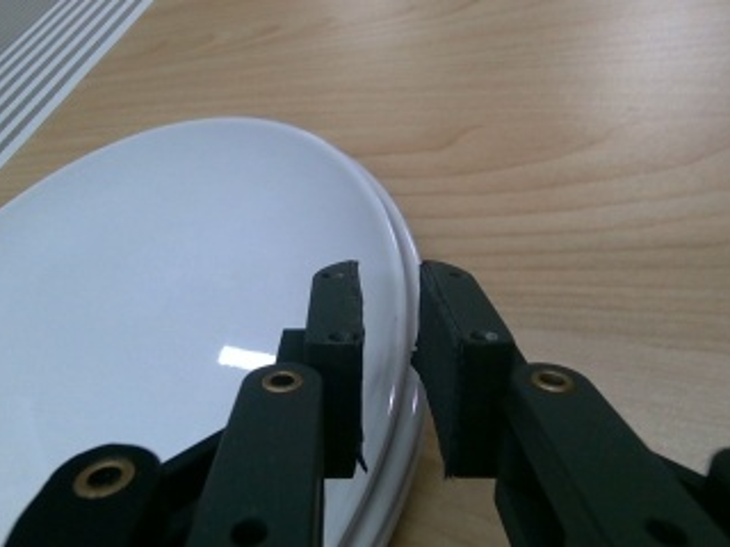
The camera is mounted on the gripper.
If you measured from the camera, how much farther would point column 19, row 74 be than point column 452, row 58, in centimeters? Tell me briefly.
That's about 15.8 cm.

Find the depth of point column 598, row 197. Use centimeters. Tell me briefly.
15.8 cm or so.

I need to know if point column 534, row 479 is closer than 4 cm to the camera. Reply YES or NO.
NO

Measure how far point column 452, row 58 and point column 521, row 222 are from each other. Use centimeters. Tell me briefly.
Estimated: 10.2 cm.

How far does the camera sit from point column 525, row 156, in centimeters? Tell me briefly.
It's roughly 17.7 cm from the lens.

